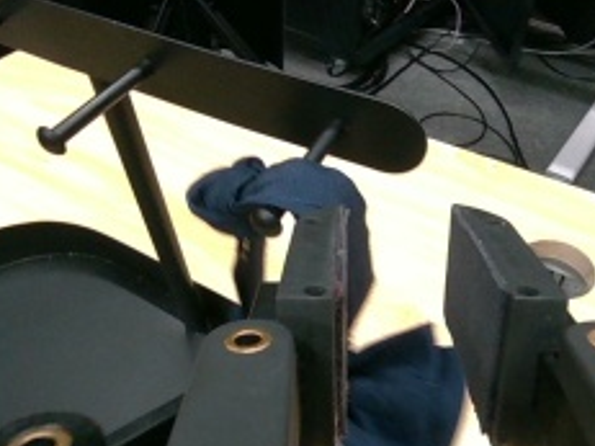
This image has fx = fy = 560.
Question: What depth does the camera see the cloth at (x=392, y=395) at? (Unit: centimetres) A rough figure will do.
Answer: 18

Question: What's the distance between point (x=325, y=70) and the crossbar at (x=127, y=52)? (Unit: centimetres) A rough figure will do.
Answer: 156

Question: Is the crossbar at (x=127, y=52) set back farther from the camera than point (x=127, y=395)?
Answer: no

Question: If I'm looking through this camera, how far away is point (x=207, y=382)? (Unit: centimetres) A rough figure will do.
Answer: 6

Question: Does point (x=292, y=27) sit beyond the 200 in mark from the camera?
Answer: no

